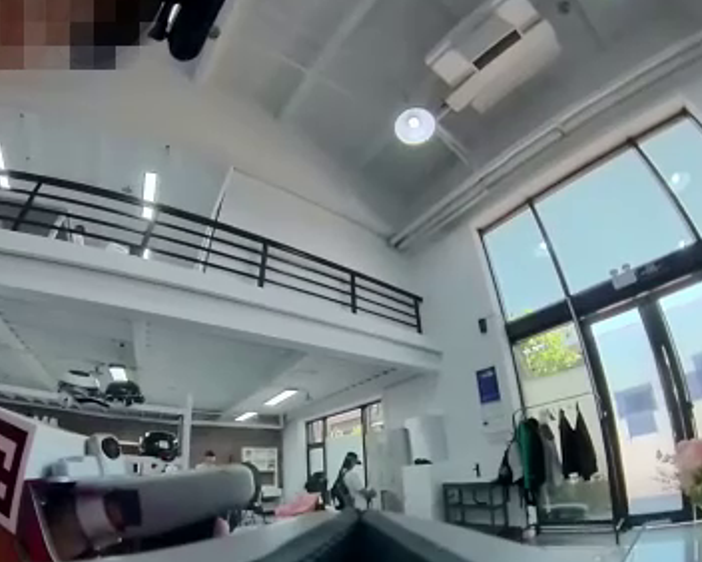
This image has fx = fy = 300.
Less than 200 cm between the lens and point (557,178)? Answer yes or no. No.
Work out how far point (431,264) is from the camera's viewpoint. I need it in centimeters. The camera is 497.0 cm from point (431,264).
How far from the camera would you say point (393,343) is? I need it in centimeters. Looks like 385.0 cm.
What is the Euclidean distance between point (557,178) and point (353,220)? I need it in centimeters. It's about 313.7 cm.
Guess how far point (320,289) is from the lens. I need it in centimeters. 409.4 cm.
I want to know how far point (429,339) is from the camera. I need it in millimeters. That's 4197 mm.
